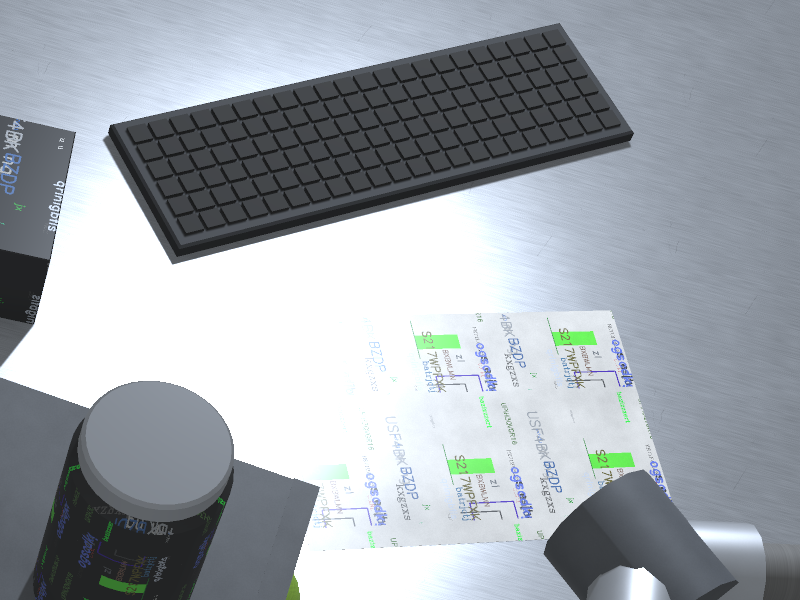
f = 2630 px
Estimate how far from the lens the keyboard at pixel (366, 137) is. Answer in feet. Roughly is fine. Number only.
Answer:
7
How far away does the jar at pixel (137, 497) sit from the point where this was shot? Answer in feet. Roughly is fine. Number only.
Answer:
4
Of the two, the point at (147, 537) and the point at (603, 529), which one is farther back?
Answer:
point at (603, 529)
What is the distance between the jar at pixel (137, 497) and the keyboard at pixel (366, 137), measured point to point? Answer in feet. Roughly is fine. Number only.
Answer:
3
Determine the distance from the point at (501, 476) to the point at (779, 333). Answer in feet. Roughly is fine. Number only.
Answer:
1
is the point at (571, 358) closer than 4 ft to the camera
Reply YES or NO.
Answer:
NO
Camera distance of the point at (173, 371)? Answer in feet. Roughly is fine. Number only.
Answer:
6
